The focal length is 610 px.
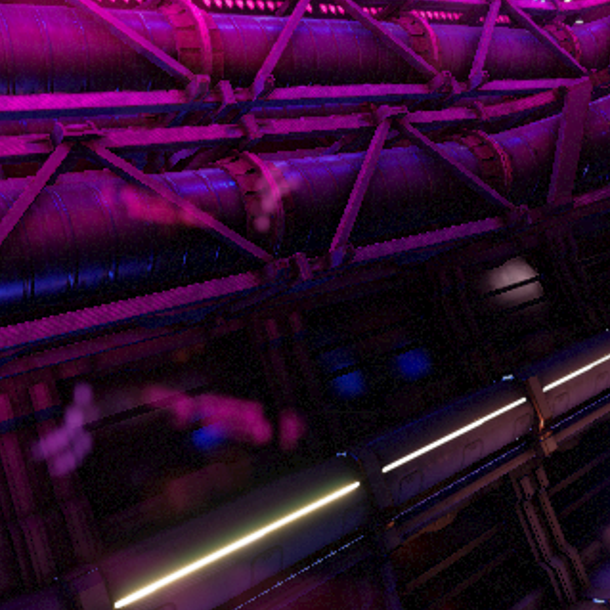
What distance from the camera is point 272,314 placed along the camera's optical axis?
11.5 m

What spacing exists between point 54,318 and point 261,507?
5.13 meters

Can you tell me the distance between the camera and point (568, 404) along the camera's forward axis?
49.2 feet

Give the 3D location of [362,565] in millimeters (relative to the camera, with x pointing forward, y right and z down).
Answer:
(11158, 876, 4529)

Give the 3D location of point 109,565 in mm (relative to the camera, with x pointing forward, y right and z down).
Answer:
(7931, -2658, 3501)

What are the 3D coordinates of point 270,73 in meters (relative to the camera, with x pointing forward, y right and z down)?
(8.61, -0.55, -3.26)

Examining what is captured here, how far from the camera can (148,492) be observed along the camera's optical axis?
9493 millimetres

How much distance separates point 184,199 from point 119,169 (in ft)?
2.63

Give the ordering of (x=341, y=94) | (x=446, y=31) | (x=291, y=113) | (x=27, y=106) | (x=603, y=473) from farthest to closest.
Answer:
(x=603, y=473)
(x=446, y=31)
(x=291, y=113)
(x=341, y=94)
(x=27, y=106)

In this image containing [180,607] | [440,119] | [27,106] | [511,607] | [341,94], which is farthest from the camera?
[511,607]

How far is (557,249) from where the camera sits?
17846 millimetres

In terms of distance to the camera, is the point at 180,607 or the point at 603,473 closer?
the point at 180,607

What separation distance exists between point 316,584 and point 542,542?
6382mm

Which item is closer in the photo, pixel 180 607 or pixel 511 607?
pixel 180 607

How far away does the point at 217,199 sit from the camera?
7.41 metres

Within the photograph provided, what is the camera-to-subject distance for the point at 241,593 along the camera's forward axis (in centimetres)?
923

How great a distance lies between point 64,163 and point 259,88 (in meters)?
3.12

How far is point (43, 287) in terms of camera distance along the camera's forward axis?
6.06 metres

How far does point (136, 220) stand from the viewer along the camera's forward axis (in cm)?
665

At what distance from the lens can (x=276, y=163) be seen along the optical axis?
8.49m

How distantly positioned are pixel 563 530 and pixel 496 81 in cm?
1009

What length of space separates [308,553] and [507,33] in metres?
11.1
